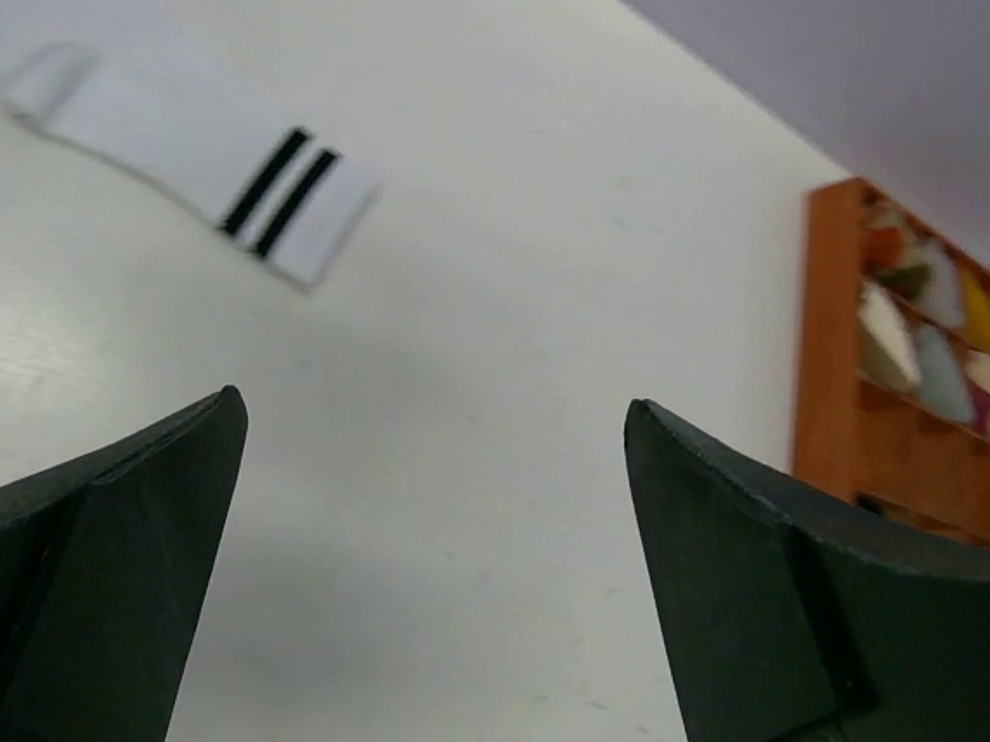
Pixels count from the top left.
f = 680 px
> If I crop a thin strip at a time from the right side, which of the black strip at <299, 136> or the sock at <94, 66> stays in the picture longer?
[a] the sock
[b] the black strip
a
> In a frame centered on the black strip at <299, 136> with image x pointing right, is the x coordinate of the sock at <94, 66> negative or positive?
[a] negative
[b] positive
a
